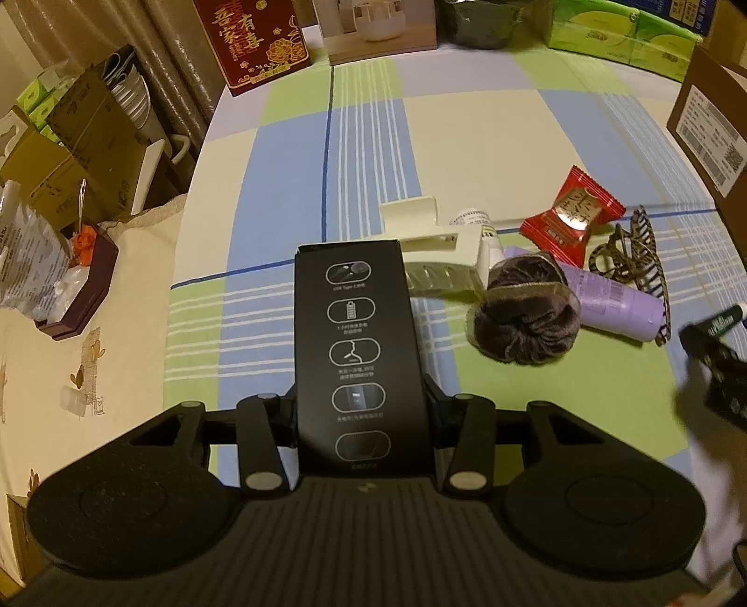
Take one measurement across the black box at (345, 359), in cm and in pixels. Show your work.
Real span ≈ 3.9 cm
Endpoints: (295, 362), (418, 357)
Span in the image = √((418 − 295)² + (362 − 357)²) = 123 px
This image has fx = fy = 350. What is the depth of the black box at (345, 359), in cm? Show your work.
Depth = focal length × real span / span in the image = 350 × 3.9 / 123 = 11.1 cm
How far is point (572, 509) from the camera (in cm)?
4.6
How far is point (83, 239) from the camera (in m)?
0.608
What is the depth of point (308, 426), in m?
0.101
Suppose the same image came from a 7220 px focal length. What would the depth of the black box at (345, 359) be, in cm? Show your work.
Depth = focal length × real span / span in the image = 7220 × 3.9 / 123 = 228.9 cm
